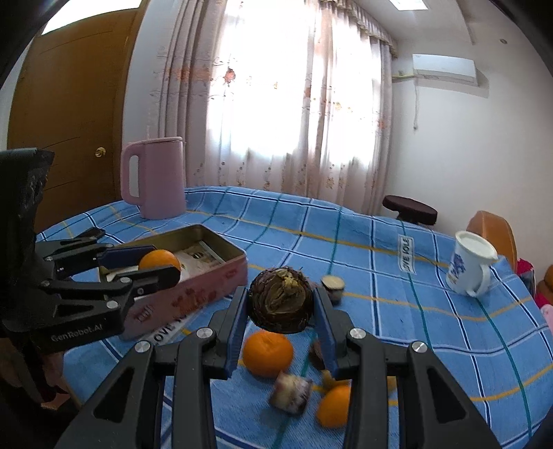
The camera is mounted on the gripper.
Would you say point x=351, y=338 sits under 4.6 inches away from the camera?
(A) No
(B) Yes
(B)
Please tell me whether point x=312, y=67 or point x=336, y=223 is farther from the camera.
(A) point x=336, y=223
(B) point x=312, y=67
(B)
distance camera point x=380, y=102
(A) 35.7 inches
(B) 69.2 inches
(B)
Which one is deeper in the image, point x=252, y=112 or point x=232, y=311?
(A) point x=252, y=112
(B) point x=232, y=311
(A)
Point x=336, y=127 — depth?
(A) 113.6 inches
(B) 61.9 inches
(B)
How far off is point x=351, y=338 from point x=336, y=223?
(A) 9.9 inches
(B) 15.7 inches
(B)
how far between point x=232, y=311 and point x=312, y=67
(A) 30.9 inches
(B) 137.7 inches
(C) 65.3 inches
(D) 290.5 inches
(C)
